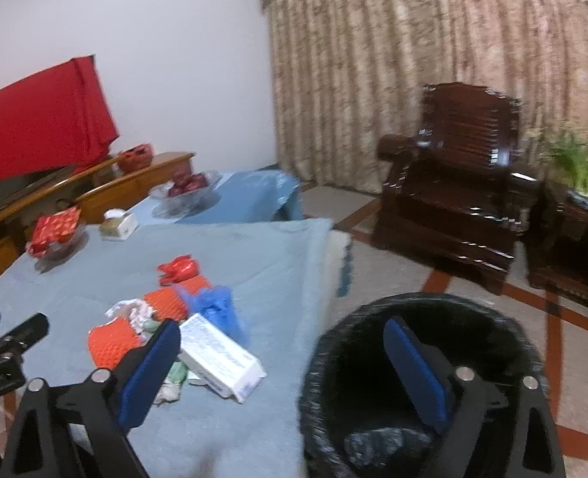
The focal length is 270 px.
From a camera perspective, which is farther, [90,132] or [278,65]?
[278,65]

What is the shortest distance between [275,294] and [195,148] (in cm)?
198.7

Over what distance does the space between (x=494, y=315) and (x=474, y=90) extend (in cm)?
170.1

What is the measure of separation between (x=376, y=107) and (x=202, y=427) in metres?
2.30

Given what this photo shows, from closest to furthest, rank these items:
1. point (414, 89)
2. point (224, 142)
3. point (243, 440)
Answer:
point (243, 440) → point (414, 89) → point (224, 142)

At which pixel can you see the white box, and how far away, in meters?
(220, 355), 0.296 meters

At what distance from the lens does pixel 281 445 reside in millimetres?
224

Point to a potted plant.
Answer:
(585, 175)

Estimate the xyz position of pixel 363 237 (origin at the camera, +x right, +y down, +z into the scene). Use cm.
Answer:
(43.8, -0.8, 162.6)

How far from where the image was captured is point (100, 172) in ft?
4.07

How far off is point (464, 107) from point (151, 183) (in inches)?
82.27

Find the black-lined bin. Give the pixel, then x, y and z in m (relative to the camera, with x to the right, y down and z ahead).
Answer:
(425, 383), at (0.047, 0.050, 0.075)

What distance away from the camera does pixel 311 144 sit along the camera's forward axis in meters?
2.49

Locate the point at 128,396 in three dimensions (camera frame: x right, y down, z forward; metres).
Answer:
(-0.052, 0.050, 0.061)

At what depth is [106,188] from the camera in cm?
122.2

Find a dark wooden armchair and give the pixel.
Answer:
(455,201)

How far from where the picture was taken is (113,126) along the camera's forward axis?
121.1 cm

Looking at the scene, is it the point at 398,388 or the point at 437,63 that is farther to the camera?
the point at 437,63

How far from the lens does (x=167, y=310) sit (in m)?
0.36

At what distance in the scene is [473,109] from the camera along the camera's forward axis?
1304 millimetres

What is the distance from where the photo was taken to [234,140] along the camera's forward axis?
2.35 metres
